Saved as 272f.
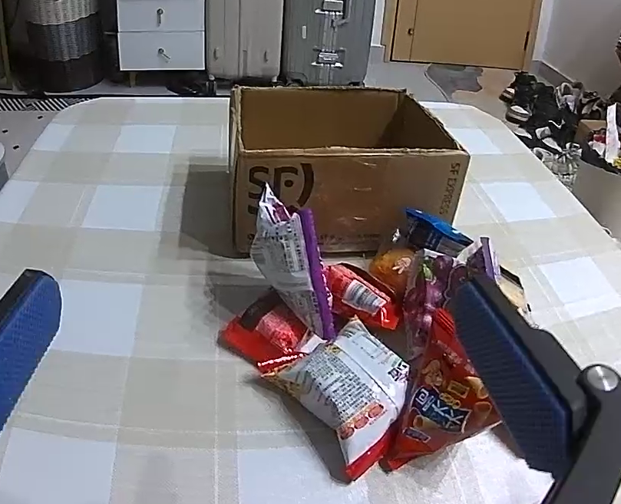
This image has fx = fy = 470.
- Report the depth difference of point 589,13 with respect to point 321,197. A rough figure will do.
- Point 589,13 sits 1.9 meters further back.
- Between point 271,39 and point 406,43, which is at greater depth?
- Point 406,43 is the farther one.
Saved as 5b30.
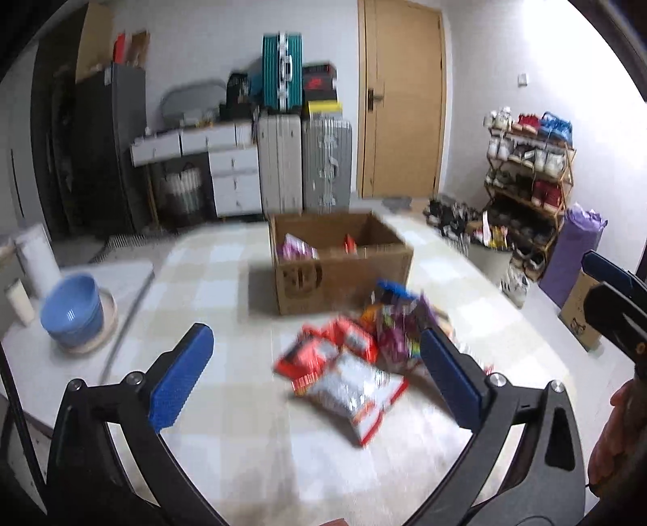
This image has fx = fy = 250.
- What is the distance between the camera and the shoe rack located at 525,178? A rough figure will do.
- It's 1.6 meters away.
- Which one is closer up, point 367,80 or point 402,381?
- Point 402,381 is closer.
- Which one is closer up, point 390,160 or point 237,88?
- Point 237,88, it seems.
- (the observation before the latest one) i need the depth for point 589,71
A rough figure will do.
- Depth: 2.5 meters.
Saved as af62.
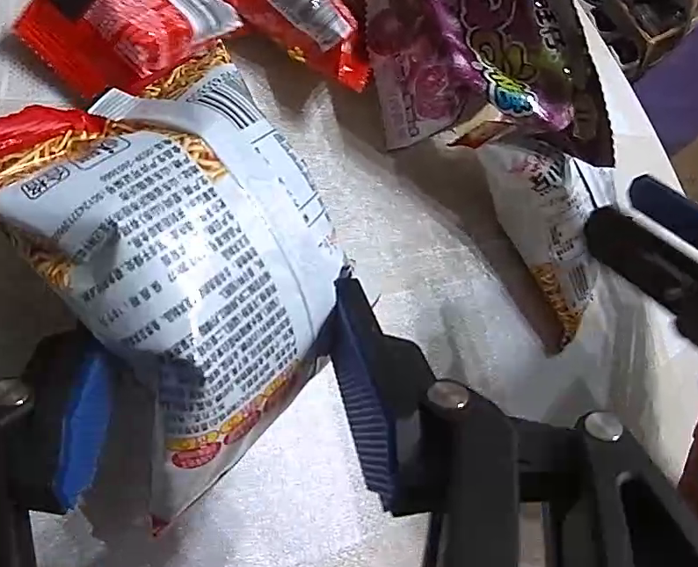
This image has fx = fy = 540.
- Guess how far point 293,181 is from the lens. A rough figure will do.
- Point 293,181 sits about 0.1 meters away.
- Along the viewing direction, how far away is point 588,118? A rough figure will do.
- Depth: 0.2 meters.
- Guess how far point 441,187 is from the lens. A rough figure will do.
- Somewhere near 0.2 meters.
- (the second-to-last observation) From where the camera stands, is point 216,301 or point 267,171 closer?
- Point 216,301 is nearer the lens.
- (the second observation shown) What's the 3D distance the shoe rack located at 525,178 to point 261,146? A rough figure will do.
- Straight line: 2.5 meters.
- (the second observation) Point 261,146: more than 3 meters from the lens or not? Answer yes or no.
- no
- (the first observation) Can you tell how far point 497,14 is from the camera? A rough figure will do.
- I'd say 2.8 meters.
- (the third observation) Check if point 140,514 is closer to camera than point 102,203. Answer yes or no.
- no
